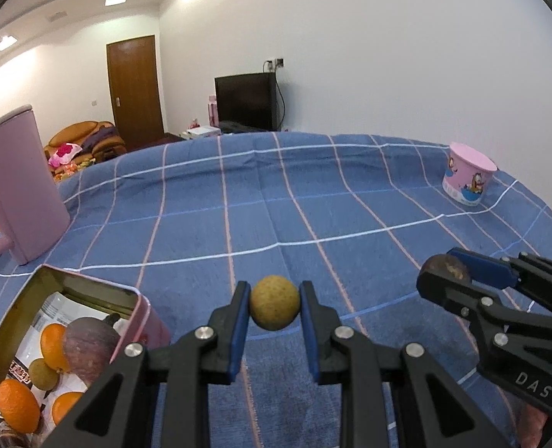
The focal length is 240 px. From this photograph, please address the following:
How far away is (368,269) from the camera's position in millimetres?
205

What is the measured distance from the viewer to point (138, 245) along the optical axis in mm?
232

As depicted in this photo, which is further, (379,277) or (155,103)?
(155,103)

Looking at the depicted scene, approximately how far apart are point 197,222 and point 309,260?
13.9cm

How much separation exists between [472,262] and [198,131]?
2217mm

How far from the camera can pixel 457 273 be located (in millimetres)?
112

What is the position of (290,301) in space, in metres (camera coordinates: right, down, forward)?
(0.007, 0.036, 0.105)

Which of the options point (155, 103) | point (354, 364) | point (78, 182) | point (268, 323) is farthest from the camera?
point (155, 103)

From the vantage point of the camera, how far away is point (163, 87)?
129.40 inches

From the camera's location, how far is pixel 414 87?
81.7 centimetres

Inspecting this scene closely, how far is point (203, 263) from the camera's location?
212mm

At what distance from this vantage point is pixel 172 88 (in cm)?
301.1

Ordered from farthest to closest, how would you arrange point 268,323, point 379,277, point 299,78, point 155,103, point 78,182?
1. point 155,103
2. point 299,78
3. point 78,182
4. point 379,277
5. point 268,323

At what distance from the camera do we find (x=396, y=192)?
1.095ft

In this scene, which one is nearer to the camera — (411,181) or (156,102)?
(411,181)

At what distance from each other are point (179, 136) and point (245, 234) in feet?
12.543

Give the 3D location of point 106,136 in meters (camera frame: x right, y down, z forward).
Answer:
(-2.335, -1.226, 2.456)

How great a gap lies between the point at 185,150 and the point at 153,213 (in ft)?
0.373

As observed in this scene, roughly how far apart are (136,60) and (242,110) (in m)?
3.025

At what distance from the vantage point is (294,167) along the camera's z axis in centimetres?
34.3

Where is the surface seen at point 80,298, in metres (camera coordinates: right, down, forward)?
(-0.188, 0.070, 0.159)

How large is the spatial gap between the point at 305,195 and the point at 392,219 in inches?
4.77

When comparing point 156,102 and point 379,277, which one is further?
point 156,102
